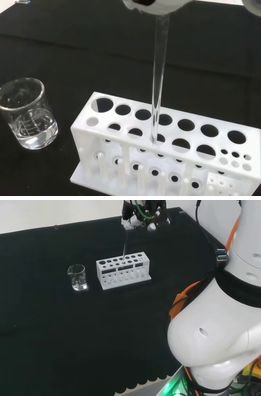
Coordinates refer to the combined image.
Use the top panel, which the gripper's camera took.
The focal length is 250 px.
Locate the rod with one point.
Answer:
[159,73]

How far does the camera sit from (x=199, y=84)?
1.645 feet

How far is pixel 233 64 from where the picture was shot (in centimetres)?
54.3

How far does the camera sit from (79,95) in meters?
0.488

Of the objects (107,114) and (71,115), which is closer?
(107,114)

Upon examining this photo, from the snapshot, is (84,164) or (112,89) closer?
(84,164)

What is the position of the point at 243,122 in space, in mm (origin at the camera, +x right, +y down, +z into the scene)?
(191, 41, 429)

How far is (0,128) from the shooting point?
1.426 feet

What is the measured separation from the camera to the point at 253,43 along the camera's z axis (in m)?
0.600

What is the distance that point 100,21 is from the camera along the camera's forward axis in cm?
69.9

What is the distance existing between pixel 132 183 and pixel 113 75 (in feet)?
0.809

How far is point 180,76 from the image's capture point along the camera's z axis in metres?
0.520

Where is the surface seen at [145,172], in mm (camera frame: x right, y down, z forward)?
(20, 108, 361)

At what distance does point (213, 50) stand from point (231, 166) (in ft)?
1.210

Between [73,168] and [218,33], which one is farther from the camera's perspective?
[218,33]

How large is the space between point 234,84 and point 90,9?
0.478m

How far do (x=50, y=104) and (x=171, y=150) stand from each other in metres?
0.277

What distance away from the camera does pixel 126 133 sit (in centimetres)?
31.1

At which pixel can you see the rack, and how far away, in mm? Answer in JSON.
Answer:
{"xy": [122, 140], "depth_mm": 302}
